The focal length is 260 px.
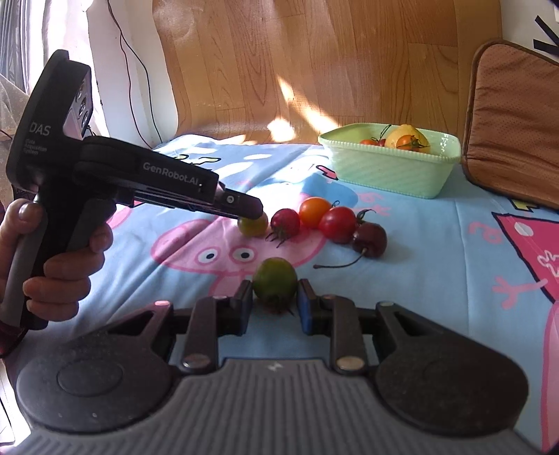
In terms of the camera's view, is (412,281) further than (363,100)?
No

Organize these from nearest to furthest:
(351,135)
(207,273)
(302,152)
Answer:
1. (207,273)
2. (351,135)
3. (302,152)

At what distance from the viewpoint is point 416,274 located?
16.2cm

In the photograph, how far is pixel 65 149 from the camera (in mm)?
98

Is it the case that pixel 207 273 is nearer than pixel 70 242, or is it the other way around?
pixel 70 242

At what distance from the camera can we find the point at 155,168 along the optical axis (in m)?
0.12

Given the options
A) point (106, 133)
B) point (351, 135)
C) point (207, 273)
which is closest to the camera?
point (207, 273)

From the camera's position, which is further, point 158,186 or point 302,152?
point 302,152

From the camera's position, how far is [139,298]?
17.9cm

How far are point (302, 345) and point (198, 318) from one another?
0.08m

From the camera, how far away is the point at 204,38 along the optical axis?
1.537 feet

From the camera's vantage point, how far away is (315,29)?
14.25 inches

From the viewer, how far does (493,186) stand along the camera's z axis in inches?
9.53

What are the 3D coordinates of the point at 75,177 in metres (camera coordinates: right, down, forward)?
(-0.101, -0.025, 0.102)

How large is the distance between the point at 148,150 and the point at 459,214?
0.27 meters

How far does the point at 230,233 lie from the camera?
0.776 ft

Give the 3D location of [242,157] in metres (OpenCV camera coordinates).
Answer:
(-0.055, -0.119, 0.442)

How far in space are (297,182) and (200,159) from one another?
23.7cm

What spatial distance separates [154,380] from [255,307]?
10.3cm

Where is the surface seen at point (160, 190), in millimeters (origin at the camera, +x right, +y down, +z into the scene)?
(-58, -18, 124)

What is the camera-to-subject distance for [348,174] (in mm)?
294

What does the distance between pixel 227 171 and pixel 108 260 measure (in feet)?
0.72

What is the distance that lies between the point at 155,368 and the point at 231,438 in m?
0.03
